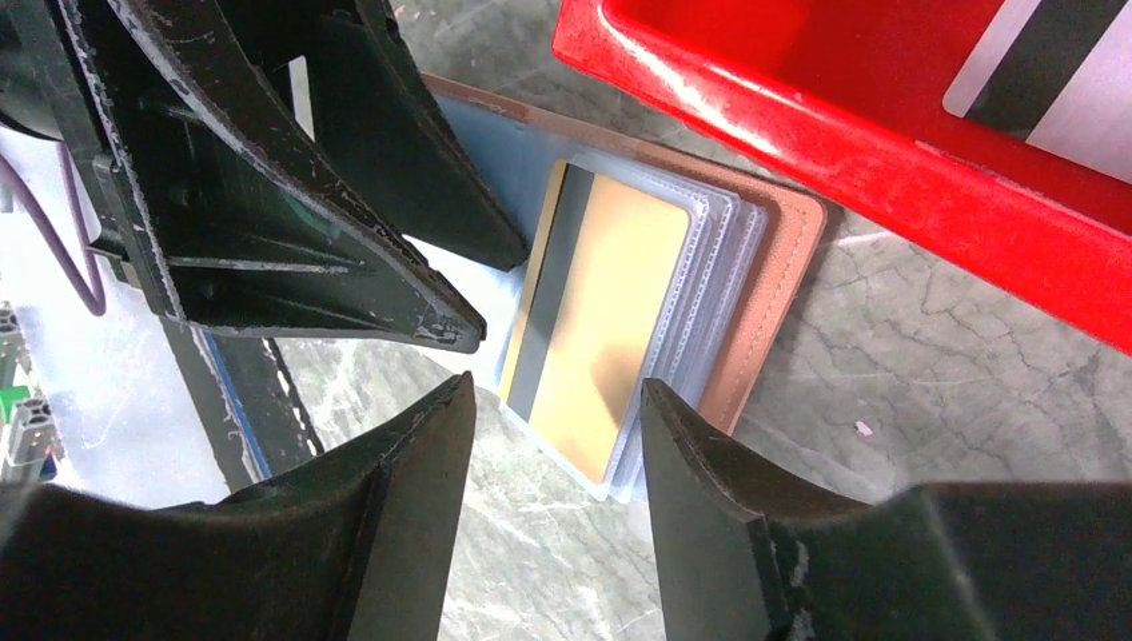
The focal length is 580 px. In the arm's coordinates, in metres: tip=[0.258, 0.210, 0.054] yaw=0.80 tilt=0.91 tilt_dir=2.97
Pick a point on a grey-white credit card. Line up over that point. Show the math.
Grey-white credit card: pixel (1043, 80)
Spot straight below the gripper: (608, 370)
Gap right in the picture ≈ 0.094 m
Gap up in the picture ≈ 0.071 m
Picture right, in the arm's axes = (cos(yaw), sin(yaw)) = (cos(0.80), sin(0.80)) = (0.697, 0.717)
Picture up, in the arm's axes = (-sin(yaw), cos(yaw)) = (-0.717, 0.697)
Move = gap right × picture right + gap up × picture up = 0.094 × (0.697, 0.717) + 0.071 × (-0.717, 0.697) = (0.015, 0.117) m
Target = tip + move = (0.258, 0.210) + (0.015, 0.117) = (0.273, 0.327) m
Length of the move = √(0.015² + 0.117²) = 0.118 m
Lined up to begin with (within 0.02 m)? 0.118 ≥ 0.02, so no
